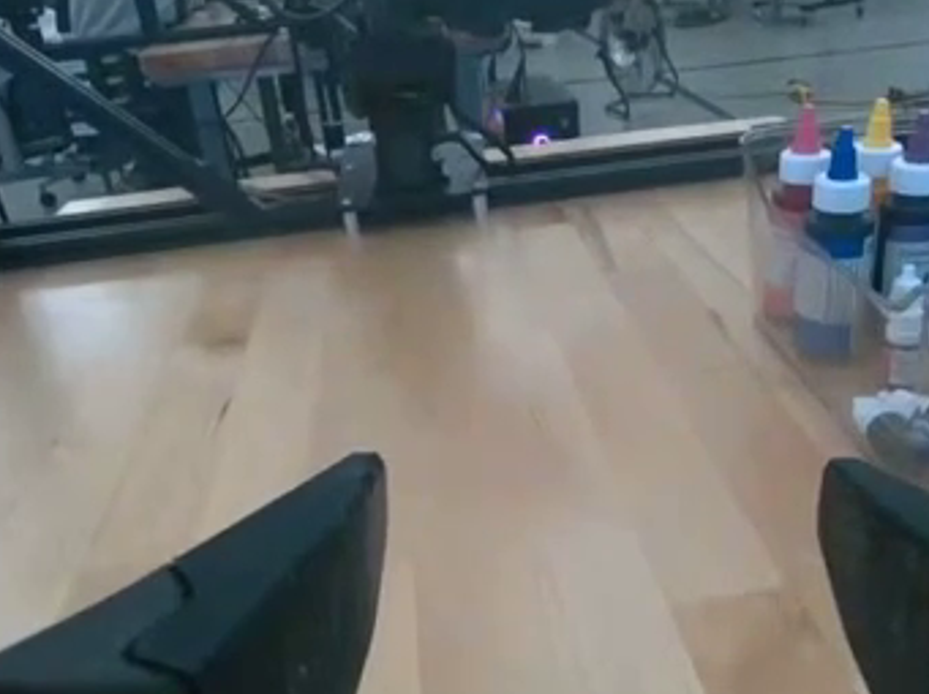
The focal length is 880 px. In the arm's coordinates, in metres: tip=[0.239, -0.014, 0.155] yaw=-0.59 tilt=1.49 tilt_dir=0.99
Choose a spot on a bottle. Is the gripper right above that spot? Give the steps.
Bottle: at (837, 229)
Going straight down, the gripper lands: below the image
Offset right in the image ≈ 0.139 m
Offset up in the image ≈ 0.335 m
Image right, in the arm's axes = (cos(yaw), sin(yaw)) = (cos(-0.59), sin(-0.59)) = (0.831, -0.556)
Image up, in the arm's axes = (-sin(yaw), cos(yaw)) = (0.556, 0.831)
Move = offset right × image right + offset up × image up = 0.139 × (0.831, -0.556) + 0.335 × (0.556, 0.831) = (0.302, 0.201) m
Target = tip + move = (0.239, -0.014) + (0.302, 0.201) = (0.541, 0.187) m
Distance to move = √(0.302² + 0.201²) = 0.363 m
Lined up (within 0.02 m)? 0.363 ≥ 0.02, so no
